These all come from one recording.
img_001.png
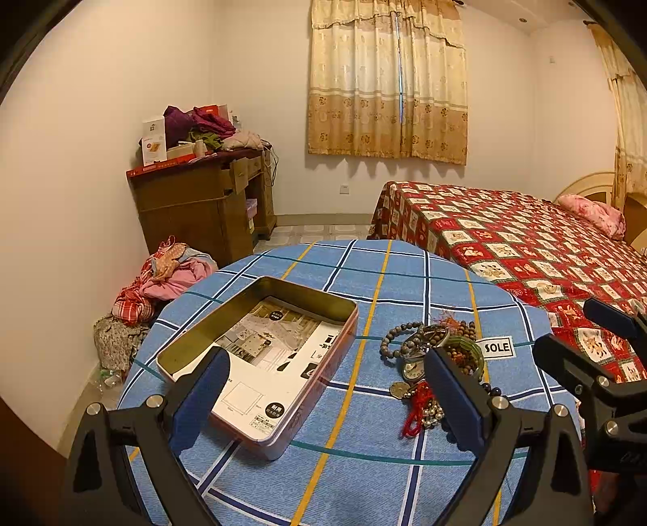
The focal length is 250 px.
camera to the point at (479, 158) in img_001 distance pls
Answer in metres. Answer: 1.92
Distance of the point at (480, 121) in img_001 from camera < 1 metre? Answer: Nope
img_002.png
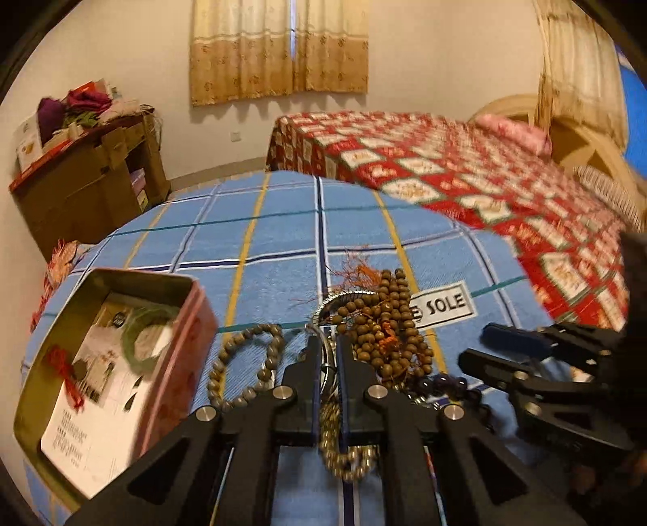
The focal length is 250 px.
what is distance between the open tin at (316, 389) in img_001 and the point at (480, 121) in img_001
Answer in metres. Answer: 2.66
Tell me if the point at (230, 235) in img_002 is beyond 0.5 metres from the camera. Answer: Nope
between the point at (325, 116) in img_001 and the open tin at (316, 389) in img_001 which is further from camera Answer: point at (325, 116) in img_001
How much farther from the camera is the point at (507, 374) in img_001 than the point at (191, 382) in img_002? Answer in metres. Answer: 0.08
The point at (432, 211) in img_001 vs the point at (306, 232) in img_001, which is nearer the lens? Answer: point at (432, 211) in img_001
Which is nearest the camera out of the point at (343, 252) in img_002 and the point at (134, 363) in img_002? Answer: point at (134, 363) in img_002
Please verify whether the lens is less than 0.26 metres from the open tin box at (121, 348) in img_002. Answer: Yep
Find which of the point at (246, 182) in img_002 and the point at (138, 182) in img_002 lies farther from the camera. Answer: point at (138, 182) in img_002
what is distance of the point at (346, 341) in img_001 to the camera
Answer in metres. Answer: 0.27
